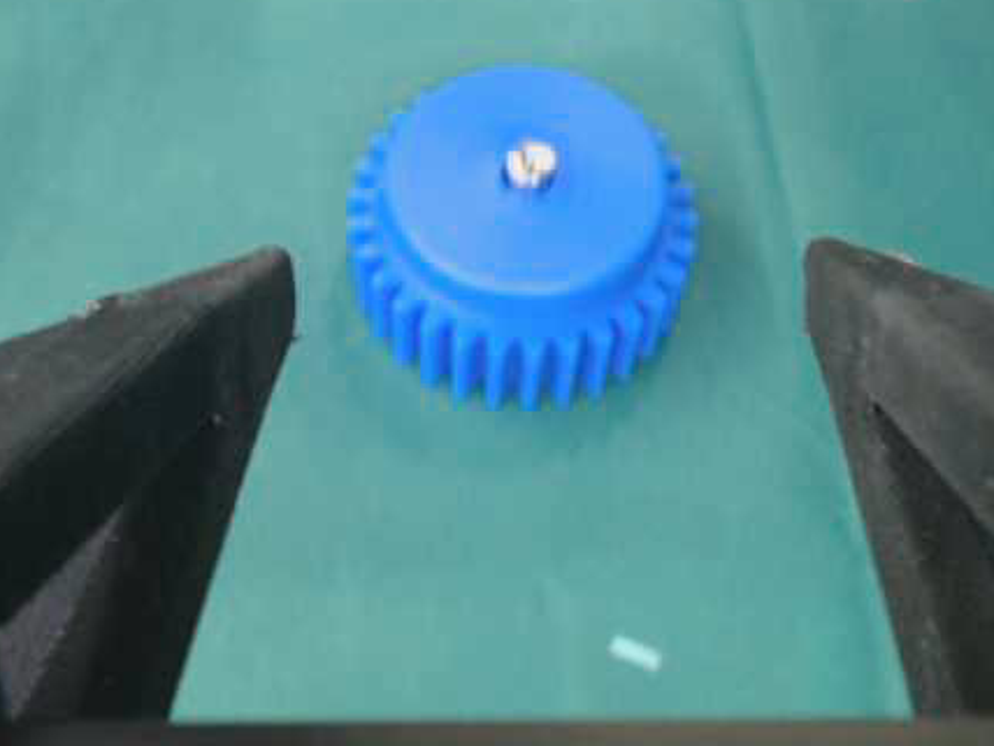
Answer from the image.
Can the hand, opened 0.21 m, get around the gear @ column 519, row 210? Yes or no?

yes

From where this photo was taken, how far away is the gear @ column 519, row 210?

about 0.367 m

